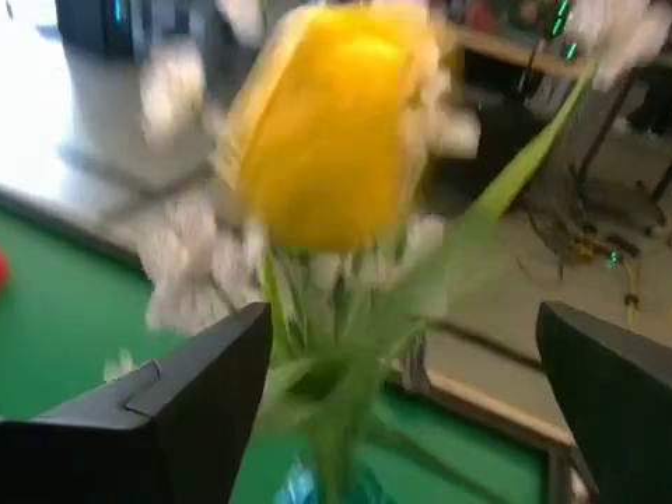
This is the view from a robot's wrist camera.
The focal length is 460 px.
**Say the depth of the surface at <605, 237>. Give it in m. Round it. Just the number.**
2.50

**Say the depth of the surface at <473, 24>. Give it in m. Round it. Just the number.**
2.43

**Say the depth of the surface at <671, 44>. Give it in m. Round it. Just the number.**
2.25

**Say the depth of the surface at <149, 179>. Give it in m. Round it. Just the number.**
2.17

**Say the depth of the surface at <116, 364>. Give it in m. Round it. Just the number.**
0.40

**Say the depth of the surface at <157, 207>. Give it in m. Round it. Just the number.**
2.01

